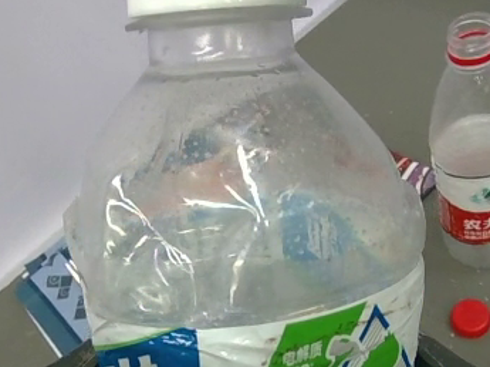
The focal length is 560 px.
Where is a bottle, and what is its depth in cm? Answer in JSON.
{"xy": [246, 224], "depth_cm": 7.9}
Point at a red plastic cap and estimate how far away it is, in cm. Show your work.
Position in the image: (470, 319)
Edge pixels: (472, 299), (472, 337)
Span in the image = 337 - 299 = 38 px
Real span ≈ 3.2 cm
Distance = focal length × real span / span in the image = 560 × 3.2 / 38 = 47.2 cm
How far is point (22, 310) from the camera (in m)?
0.636
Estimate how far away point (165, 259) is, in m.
0.080
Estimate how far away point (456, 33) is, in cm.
34.0
